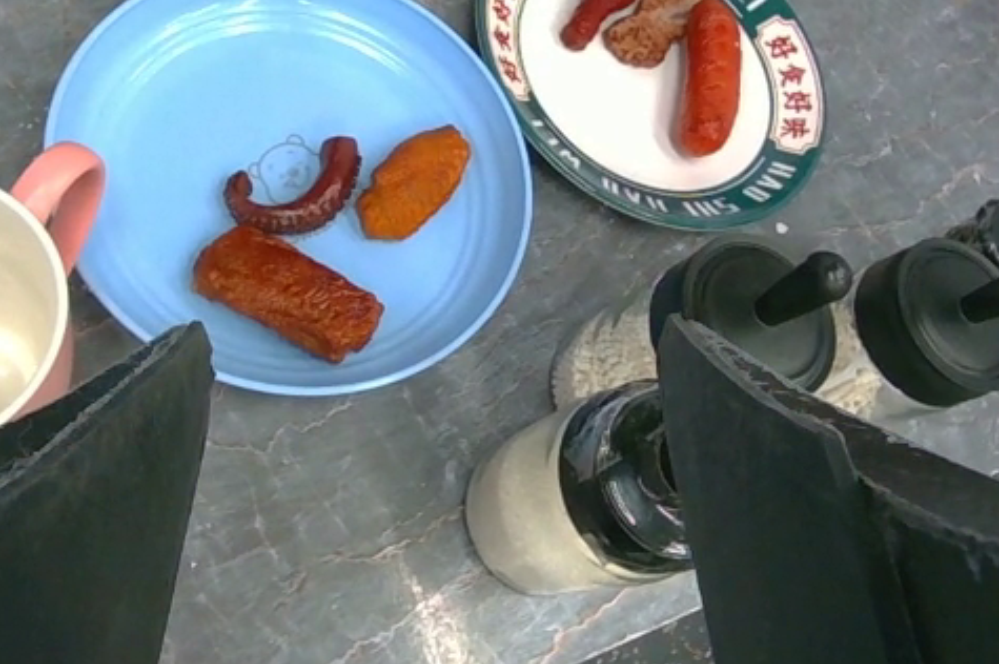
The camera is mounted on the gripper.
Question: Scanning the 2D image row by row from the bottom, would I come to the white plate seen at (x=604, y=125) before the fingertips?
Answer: no

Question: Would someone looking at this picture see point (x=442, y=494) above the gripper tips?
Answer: no

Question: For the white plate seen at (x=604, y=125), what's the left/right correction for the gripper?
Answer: right by 8.2 cm

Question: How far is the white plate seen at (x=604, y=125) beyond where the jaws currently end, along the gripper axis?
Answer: approx. 25.1 cm

